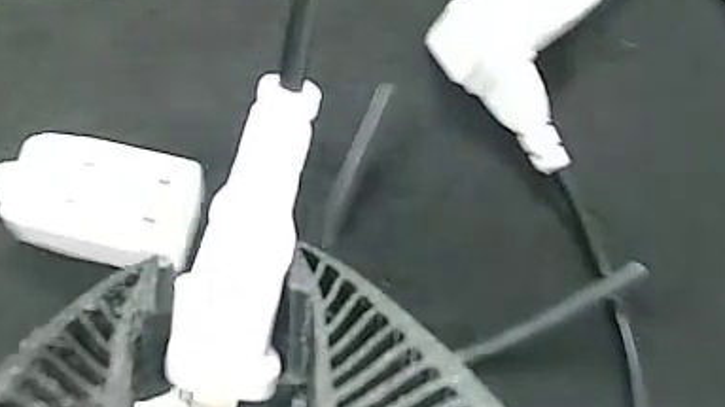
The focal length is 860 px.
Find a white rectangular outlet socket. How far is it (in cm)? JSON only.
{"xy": [95, 195], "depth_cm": 23.3}
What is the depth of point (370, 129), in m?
0.274
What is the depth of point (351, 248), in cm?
25.8
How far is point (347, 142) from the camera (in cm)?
27.4
